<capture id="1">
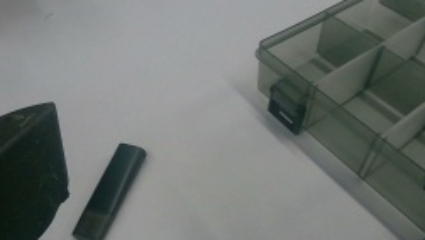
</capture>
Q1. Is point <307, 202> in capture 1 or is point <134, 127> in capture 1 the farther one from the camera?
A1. point <134, 127> in capture 1

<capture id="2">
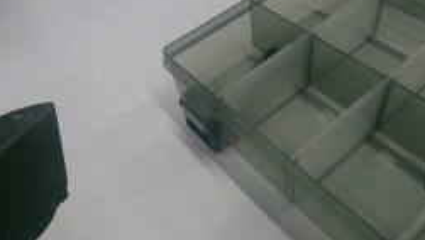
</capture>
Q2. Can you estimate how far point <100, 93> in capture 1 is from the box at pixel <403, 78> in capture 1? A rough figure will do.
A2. ~0.21 metres

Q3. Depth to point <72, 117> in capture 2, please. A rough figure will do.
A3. ~0.24 metres

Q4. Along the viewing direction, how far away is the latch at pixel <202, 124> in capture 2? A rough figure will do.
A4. ~0.19 metres

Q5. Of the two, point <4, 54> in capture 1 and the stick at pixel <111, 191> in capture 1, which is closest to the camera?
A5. the stick at pixel <111, 191> in capture 1

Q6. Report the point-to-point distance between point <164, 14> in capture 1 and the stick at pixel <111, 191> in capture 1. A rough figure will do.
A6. ~0.18 metres

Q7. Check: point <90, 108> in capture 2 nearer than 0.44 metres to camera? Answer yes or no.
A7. yes

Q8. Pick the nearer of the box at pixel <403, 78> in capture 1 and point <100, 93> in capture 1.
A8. the box at pixel <403, 78> in capture 1

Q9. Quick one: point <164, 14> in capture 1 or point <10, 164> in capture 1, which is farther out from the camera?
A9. point <164, 14> in capture 1

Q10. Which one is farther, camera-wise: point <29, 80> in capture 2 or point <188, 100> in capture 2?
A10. point <29, 80> in capture 2

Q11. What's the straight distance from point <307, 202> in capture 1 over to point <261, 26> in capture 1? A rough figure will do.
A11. ~0.17 metres

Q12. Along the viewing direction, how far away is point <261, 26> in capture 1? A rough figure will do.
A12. ~0.32 metres

